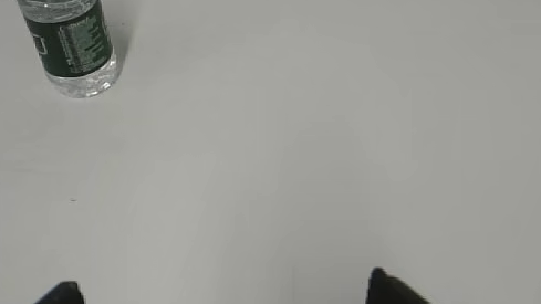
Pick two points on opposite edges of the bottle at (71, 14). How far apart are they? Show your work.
True size ≈ 5.8 cm
Edges: (29, 29), (101, 5)
Size in the image = √((101 − 29)² + (29 − 5)²) = 76 px
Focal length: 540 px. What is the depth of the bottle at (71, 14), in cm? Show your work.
Depth = focal length × true size ÷ size in the image = 540 × 5.8 ÷ 76 = 41.2 cm
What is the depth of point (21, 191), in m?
0.41
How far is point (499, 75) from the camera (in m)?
0.48
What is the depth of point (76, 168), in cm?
42.4
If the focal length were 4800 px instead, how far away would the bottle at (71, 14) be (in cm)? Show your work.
Depth = focal length × true size ÷ size in the image = 4800 × 5.8 ÷ 76 = 366.3 cm
